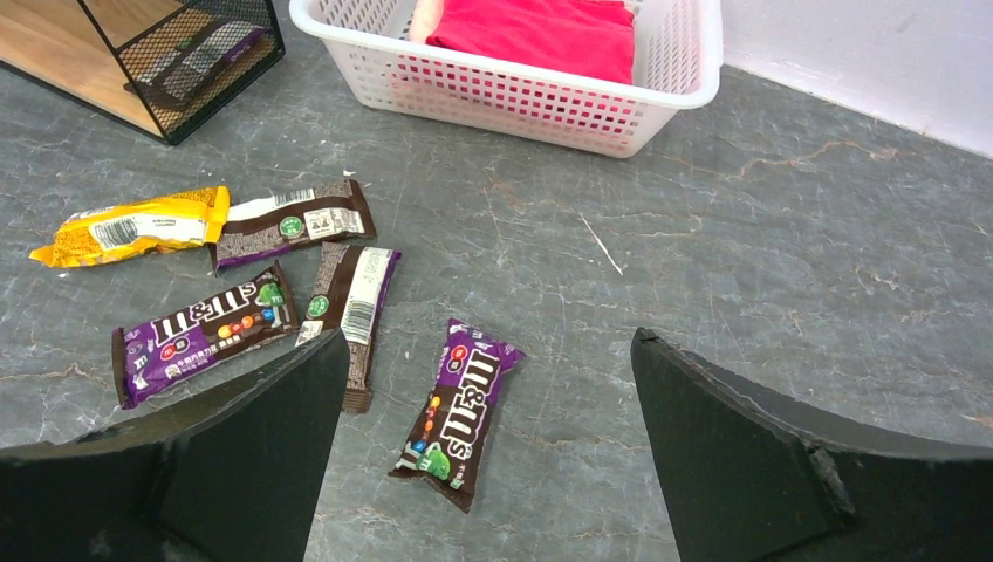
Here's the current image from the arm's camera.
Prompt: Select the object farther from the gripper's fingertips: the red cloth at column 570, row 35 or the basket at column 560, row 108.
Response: the red cloth

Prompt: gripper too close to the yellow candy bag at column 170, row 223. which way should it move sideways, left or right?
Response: right

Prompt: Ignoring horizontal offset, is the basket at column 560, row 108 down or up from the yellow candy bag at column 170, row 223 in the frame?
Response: up

